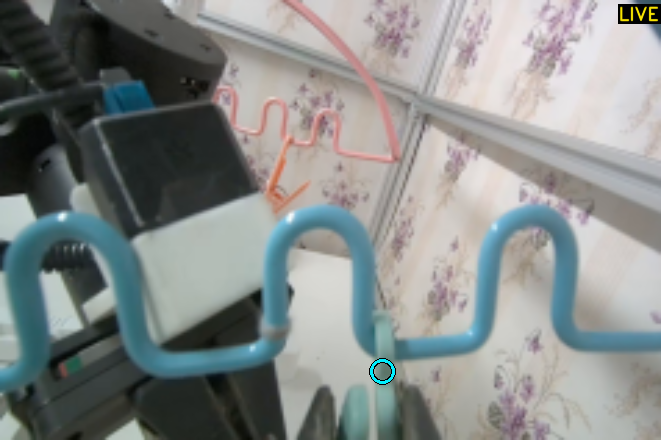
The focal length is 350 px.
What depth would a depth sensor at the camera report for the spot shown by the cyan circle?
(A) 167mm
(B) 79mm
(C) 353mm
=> B
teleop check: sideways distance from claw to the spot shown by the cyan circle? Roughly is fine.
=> right 4mm
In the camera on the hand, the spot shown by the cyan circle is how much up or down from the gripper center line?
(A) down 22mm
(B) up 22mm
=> B
